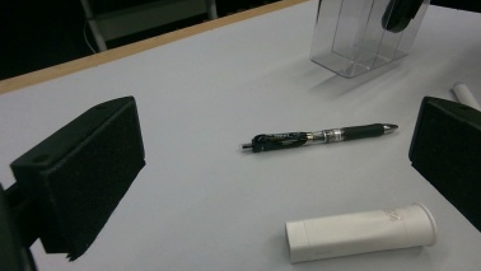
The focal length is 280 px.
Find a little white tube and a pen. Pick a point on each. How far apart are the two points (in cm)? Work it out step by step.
Little white tube: pixel (358, 233), depth ~ 16.5 cm
Pen: pixel (266, 141), depth ~ 24.7 cm
Gap in the image plane ~ 7.1 cm
Depth gap = 24.7 - 16.5 = 8.2 cm
Straight-line distance = sqrt(gap in the image plane**2 + depth gap**2) = sqrt(7.1**2 + 8.2**2) = 10.8 cm
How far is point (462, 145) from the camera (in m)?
0.072
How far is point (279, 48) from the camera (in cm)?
42.7
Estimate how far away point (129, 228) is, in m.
0.198
